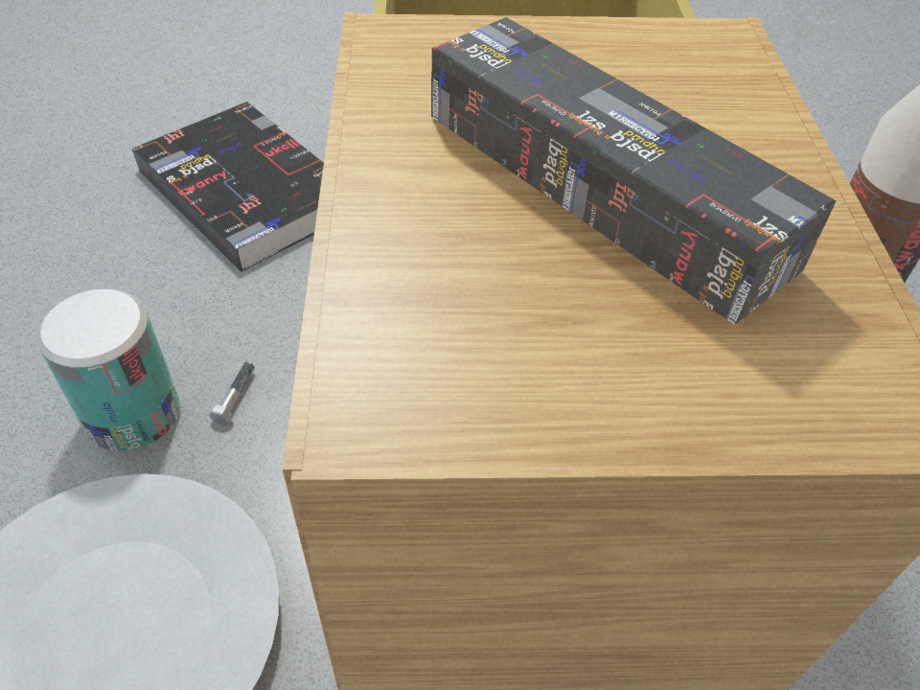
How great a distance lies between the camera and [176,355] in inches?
27.37

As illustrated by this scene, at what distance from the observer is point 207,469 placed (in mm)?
621

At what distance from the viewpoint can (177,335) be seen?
2.328 ft

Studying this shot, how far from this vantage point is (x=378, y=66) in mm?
419

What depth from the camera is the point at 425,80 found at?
412 millimetres

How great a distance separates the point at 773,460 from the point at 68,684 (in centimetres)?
46.0

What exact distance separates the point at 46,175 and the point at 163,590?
51.1 cm

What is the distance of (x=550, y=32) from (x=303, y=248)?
40.3 centimetres

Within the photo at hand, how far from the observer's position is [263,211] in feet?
2.553

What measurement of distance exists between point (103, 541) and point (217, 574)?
88 mm

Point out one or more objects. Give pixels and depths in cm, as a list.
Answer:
- bolt (231,396): 65.2 cm
- box (630,166): 30.8 cm

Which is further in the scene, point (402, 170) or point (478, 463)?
point (402, 170)

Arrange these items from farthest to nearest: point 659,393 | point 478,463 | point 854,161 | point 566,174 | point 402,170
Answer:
point 854,161 > point 402,170 > point 566,174 > point 659,393 > point 478,463

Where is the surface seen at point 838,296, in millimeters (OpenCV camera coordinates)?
(147, -19, 317)

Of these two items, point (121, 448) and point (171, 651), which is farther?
point (121, 448)

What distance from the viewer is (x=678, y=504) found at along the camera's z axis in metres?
0.274

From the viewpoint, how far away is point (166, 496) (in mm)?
588

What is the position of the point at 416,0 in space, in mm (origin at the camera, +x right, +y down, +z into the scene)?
(-36, -283, 667)
